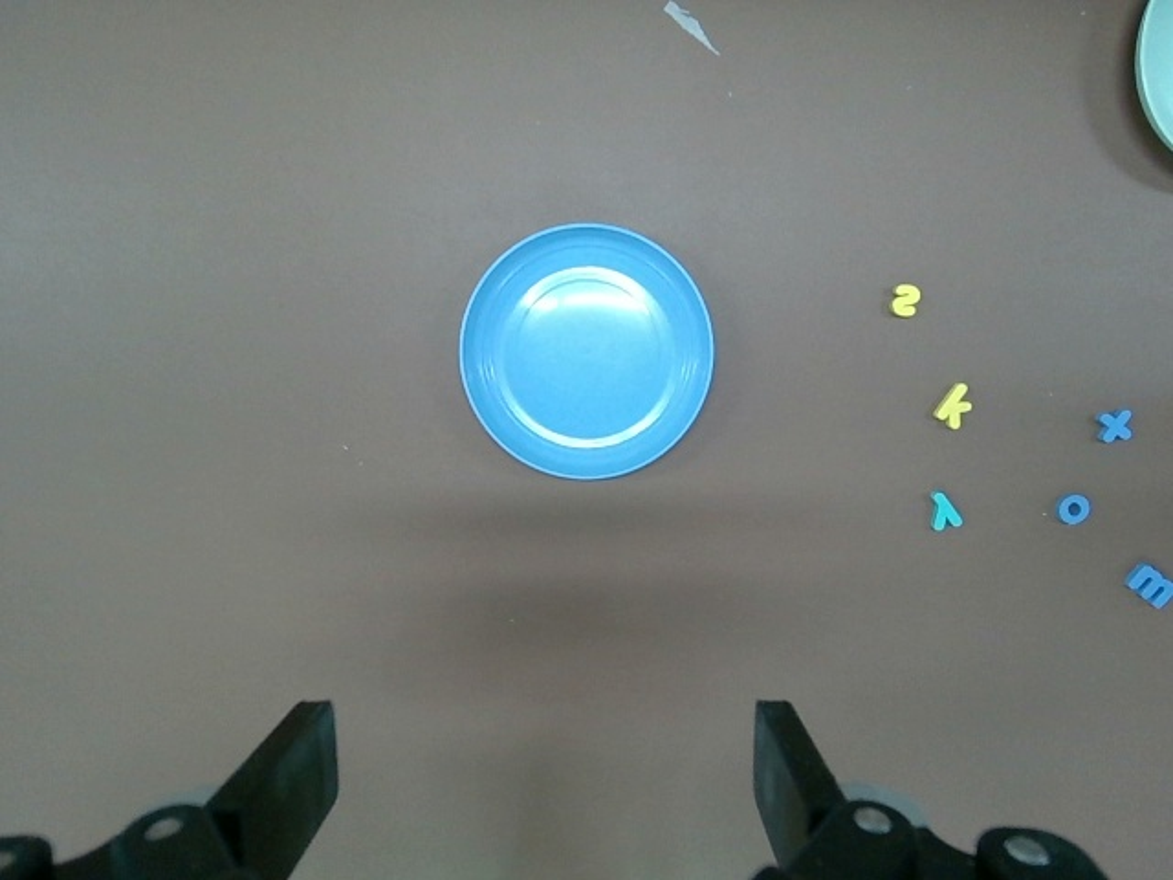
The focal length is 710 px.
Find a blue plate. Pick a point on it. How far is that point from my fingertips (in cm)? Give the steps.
Where the fingertips would meet: pixel (547, 716), depth ≈ 16.4 cm
Blue plate: pixel (589, 330), depth ≈ 56.4 cm
Ahead = object depth − fingertip depth = 56.4 − 16.4 = 40.0 cm
Right of the fingertips ≈ 0.8 cm
Down from the fingertips ≈ -15.5 cm
Straight-line distance = √(ahead² + right² + down²) = √(40.0² + 0.8² + (-15.5)²) = 42.9 cm
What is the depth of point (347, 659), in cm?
61.7
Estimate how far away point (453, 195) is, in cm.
55.7
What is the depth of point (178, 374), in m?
0.582
